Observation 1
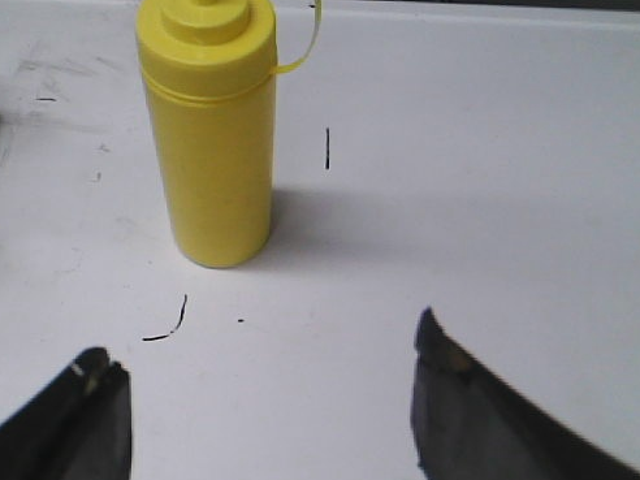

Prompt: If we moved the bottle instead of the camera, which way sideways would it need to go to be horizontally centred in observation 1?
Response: right

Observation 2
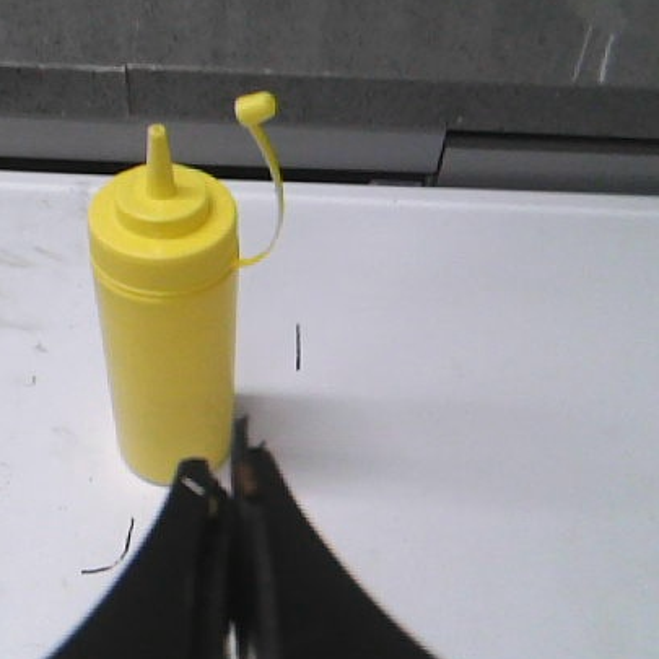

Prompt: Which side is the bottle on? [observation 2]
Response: left

